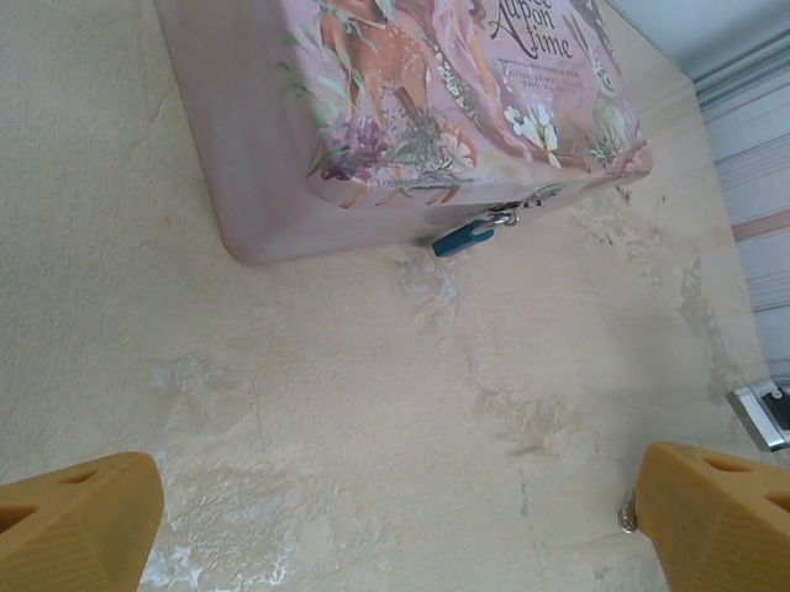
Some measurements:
Right now, the tin at 370,111 is 10.5 centimetres from the gripper tips.
Distance from the fingertips to the padlock at 465,237: 16.9 centimetres.
